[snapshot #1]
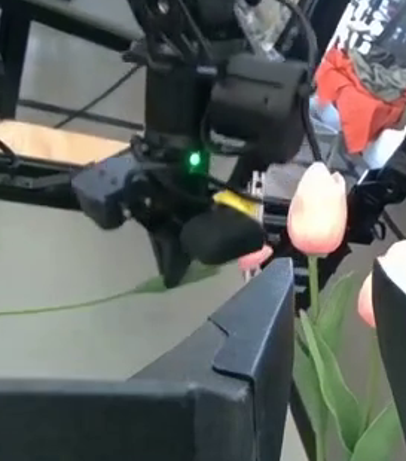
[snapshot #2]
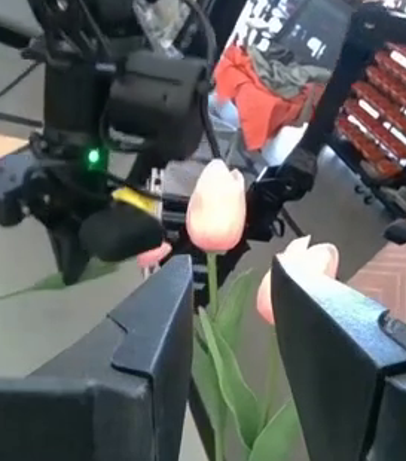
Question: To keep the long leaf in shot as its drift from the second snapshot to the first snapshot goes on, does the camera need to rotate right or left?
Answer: right

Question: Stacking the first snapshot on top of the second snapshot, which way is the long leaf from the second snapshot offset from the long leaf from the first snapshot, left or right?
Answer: left

